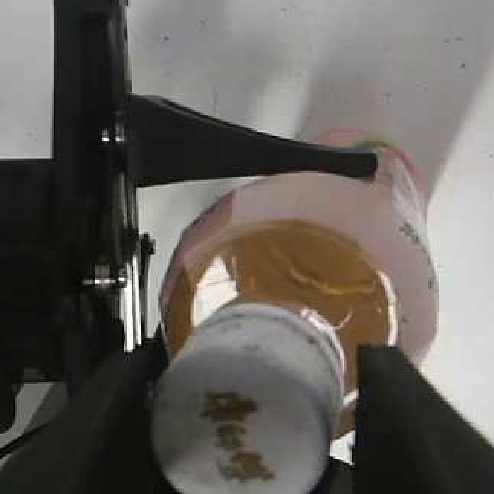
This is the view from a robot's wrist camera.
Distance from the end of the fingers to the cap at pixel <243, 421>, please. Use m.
0.01
